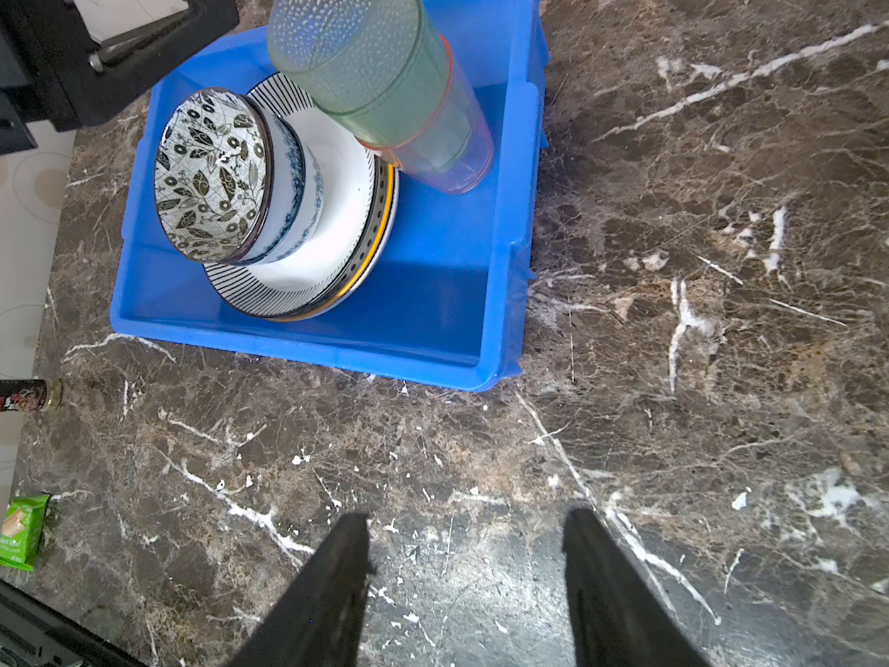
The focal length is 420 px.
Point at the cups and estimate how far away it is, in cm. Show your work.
Position in the image: (373, 61)
Endpoints: (328, 116), (439, 32)
Span in the image = √((439 − 328)² + (116 − 32)²) = 139 px
Actual span ≈ 7.2 cm
Distance = focal length × actual span / span in the image = 420 × 7.2 / 139 = 21.8 cm
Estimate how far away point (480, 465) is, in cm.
32.3
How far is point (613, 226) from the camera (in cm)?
30.7
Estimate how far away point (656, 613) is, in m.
0.065
